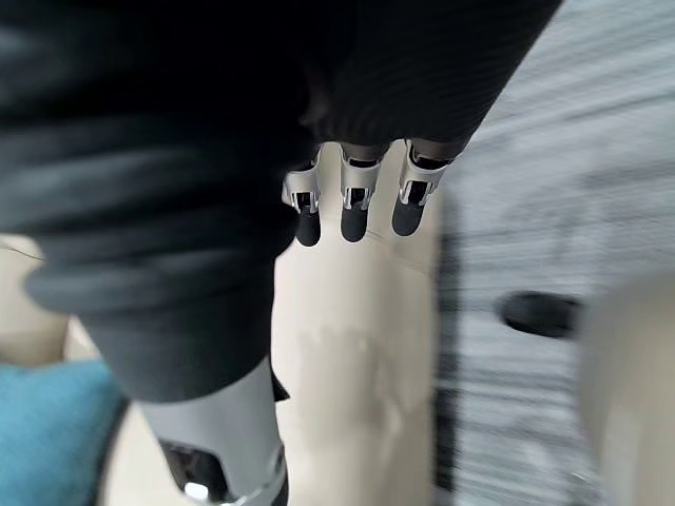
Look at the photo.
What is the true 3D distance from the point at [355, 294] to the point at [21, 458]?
Best guess: 42.6 centimetres.

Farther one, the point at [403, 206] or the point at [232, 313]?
The point at [403, 206] sits farther back.

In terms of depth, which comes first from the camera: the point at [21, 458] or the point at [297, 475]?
Looks like the point at [297, 475].

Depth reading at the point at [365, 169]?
Somewhere near 14.2 centimetres.

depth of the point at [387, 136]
7.7 centimetres, roughly.

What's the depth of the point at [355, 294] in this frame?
Around 37.1 centimetres.

